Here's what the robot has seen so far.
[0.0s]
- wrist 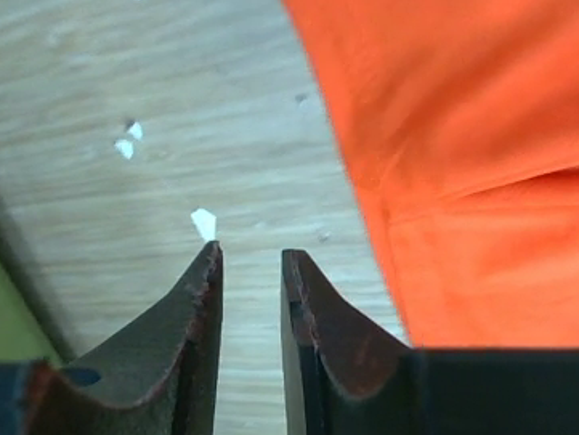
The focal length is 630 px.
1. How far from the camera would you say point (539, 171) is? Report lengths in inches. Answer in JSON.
{"estimate_in": 7.1}
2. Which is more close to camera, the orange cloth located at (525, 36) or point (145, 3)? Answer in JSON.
{"estimate": "orange cloth located at (525, 36)"}
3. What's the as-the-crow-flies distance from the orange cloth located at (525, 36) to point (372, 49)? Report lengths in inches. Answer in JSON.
{"estimate_in": 1.6}
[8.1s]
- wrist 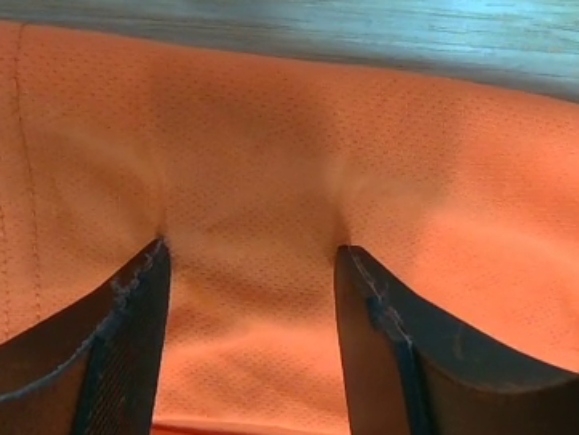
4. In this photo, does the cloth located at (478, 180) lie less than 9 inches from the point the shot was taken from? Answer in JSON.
{"estimate": true}
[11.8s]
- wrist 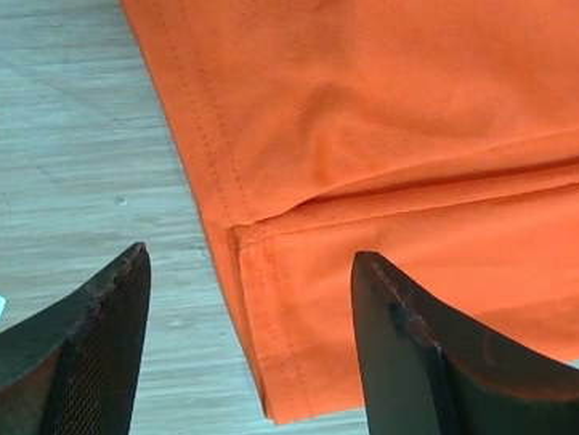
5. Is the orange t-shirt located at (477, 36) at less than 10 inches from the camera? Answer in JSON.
{"estimate": true}
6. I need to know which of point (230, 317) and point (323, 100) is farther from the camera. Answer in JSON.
{"estimate": "point (230, 317)"}
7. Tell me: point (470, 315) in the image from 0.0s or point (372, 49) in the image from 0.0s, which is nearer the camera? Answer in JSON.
{"estimate": "point (372, 49) in the image from 0.0s"}
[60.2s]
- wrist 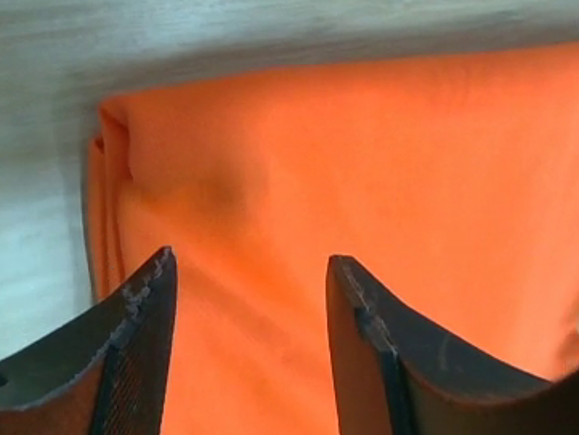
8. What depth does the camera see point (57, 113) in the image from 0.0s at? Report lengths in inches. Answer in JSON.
{"estimate_in": 9.0}
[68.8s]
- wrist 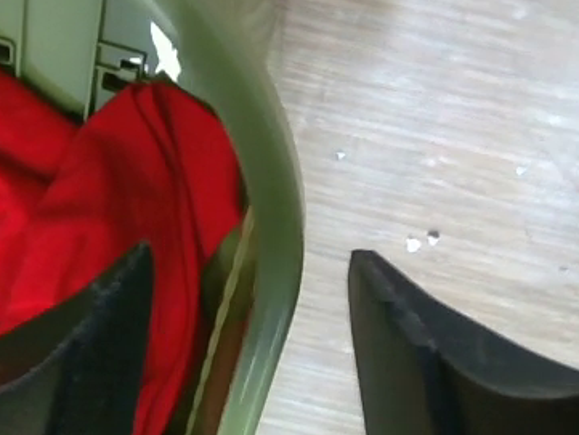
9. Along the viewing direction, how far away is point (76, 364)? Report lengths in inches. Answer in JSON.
{"estimate_in": 3.3}
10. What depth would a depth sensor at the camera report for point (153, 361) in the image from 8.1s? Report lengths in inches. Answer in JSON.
{"estimate_in": 4.9}
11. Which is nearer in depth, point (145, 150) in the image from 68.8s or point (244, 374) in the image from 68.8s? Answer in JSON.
{"estimate": "point (244, 374) in the image from 68.8s"}
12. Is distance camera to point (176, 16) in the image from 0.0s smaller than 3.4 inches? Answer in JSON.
{"estimate": false}
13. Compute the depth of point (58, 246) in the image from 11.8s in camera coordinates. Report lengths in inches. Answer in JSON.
{"estimate_in": 9.1}
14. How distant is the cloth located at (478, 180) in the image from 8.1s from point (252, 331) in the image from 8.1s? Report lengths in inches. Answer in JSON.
{"estimate_in": 2.6}
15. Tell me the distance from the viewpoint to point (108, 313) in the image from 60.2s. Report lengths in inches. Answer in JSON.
{"estimate_in": 4.0}
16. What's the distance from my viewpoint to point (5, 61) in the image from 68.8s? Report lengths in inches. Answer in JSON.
{"estimate_in": 10.6}
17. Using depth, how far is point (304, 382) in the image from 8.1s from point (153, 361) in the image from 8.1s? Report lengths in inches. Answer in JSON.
{"estimate_in": 2.2}
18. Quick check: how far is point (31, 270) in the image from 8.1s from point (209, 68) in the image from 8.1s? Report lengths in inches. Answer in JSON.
{"estimate_in": 2.6}
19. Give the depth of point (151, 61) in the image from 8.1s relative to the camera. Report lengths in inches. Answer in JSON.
{"estimate_in": 4.9}
